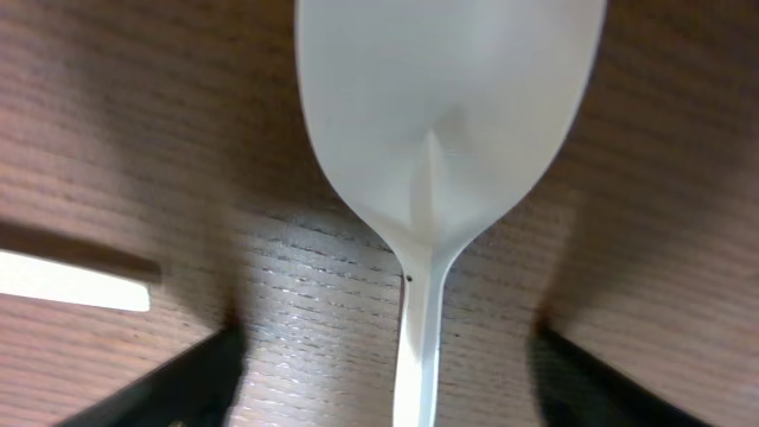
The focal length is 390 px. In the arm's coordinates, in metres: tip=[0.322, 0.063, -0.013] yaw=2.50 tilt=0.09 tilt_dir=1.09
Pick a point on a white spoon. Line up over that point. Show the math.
White spoon: at (444, 78)
Where the gripper would land: (378, 349)
Gap right in the picture ≈ 0.009 m
Gap up in the picture ≈ 0.067 m
Picture right, in the arm's axes = (cos(yaw), sin(yaw)) = (cos(2.50), sin(2.50)) = (-0.801, 0.598)
Picture up, in the arm's axes = (-sin(yaw), cos(yaw)) = (-0.598, -0.801)
Move = gap right * picture right + gap up * picture up = 0.009 * (-0.801, 0.598) + 0.067 * (-0.598, -0.801) = (-0.047, -0.048) m
New position = tip + move = (0.322, 0.063) + (-0.047, -0.048) = (0.275, 0.015) m
Distance to move = sqrt((-0.047)^2 + (-0.048)^2) = 0.067 m
Lined up before the move (within 0.02 m)? 0.067 >= 0.02, so no
